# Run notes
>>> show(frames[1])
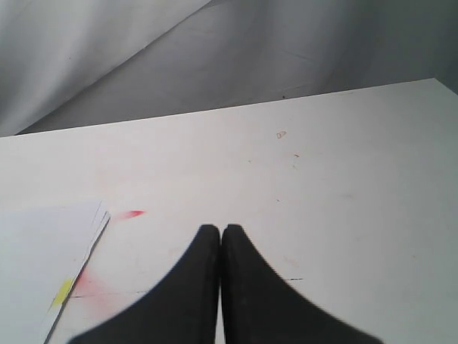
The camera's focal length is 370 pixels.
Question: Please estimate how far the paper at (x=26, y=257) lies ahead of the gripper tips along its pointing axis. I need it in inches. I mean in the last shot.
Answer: 10.1 inches

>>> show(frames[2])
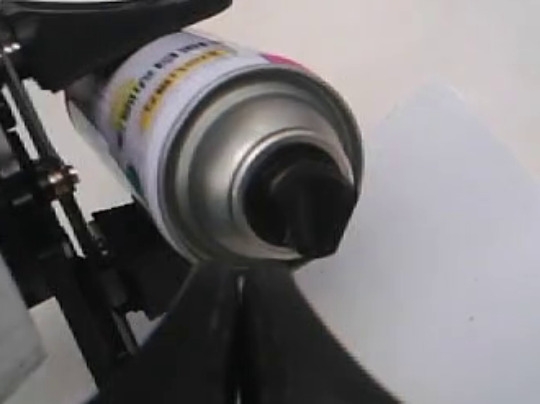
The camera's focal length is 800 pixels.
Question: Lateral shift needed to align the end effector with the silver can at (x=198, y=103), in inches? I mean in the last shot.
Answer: 0.3 inches to the left

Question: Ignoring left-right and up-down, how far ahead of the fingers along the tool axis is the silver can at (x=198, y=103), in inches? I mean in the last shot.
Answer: 3.7 inches

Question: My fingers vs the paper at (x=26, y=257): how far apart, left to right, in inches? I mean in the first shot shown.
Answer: 8.2 inches to the left

